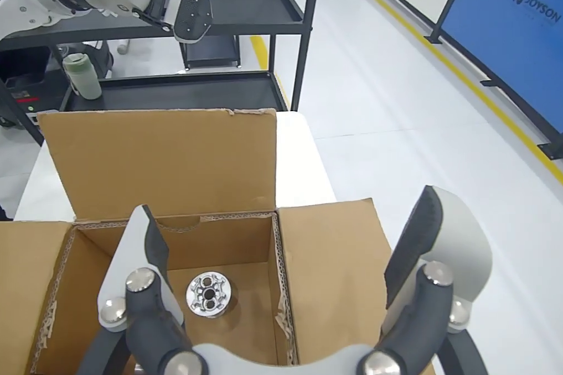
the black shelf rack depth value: 74 cm.
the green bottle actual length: 16 cm.
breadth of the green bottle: 9 cm.
